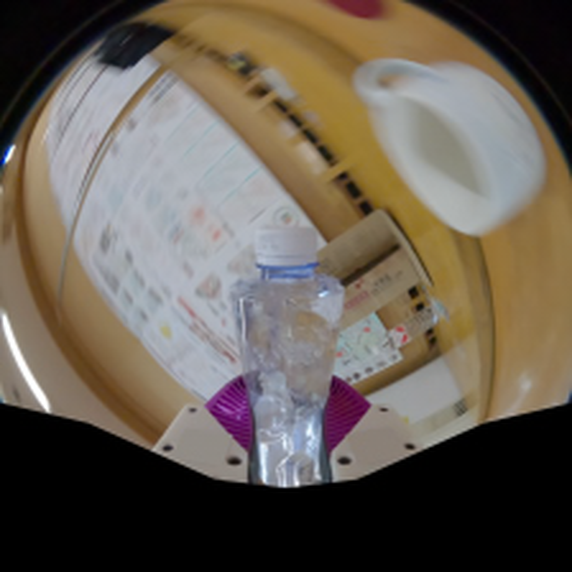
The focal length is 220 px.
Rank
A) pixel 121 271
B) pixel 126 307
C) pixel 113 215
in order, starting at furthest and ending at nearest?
pixel 126 307 → pixel 121 271 → pixel 113 215

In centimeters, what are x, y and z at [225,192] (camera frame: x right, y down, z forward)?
(-20.4, -31.3, 69.4)

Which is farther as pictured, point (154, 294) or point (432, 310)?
point (154, 294)

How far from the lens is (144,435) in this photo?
144.7 cm

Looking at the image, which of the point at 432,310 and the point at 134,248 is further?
the point at 134,248

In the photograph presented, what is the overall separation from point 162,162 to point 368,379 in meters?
1.316

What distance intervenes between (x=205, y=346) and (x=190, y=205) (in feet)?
2.146

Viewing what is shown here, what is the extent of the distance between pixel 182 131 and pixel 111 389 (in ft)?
7.506

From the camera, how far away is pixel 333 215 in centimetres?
69.5

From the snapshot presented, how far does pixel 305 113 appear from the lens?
0.450m

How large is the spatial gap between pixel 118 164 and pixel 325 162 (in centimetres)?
90.2

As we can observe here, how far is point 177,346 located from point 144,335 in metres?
0.251

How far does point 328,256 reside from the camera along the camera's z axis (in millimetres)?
587

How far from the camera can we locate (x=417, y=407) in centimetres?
69.9

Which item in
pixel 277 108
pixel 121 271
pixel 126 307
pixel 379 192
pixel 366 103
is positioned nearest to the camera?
pixel 366 103

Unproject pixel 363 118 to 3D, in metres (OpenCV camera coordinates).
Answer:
(0.097, -0.209, 0.208)

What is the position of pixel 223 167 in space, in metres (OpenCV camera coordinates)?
(-0.211, -0.397, 0.656)

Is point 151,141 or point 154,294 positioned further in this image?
point 154,294

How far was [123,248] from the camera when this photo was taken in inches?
33.55

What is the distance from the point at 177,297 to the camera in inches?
36.06

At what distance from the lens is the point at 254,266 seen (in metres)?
0.795

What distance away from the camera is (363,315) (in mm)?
586

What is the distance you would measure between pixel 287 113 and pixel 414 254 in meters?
0.571
